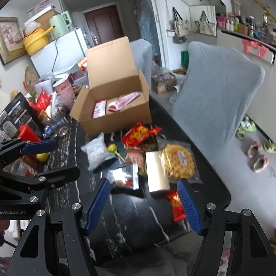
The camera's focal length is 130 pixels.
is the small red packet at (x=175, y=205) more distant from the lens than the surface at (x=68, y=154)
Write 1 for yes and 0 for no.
0
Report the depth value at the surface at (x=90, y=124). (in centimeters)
Approximately 40.5cm.
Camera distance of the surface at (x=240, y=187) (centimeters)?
The depth is 79.1cm.
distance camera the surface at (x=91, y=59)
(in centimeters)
The surface at (x=91, y=59) sits about 53.6cm away.
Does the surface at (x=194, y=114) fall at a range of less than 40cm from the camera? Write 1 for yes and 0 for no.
0
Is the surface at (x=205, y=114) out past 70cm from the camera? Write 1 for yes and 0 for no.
0
